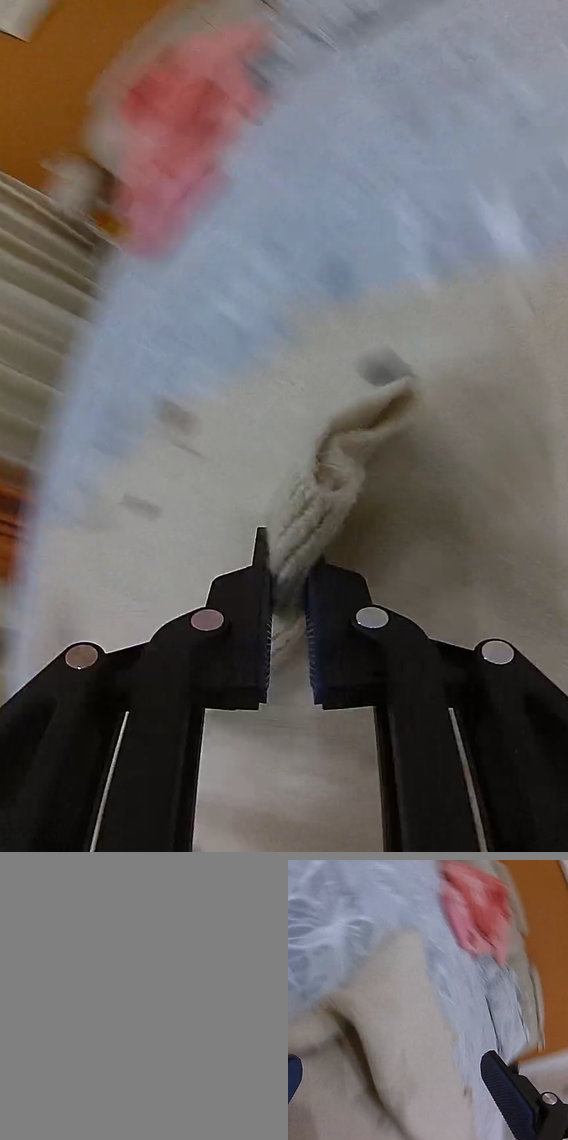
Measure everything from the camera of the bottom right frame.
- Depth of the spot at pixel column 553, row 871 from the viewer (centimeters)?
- 147.9 centimeters
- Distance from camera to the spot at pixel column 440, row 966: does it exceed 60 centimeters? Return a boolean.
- False
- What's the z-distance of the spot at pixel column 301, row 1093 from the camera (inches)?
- 4.2 inches
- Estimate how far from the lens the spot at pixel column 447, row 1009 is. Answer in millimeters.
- 444 millimeters
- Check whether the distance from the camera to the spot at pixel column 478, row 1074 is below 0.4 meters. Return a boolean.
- False
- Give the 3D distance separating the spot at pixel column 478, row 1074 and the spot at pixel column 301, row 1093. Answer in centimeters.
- 59.5 centimeters
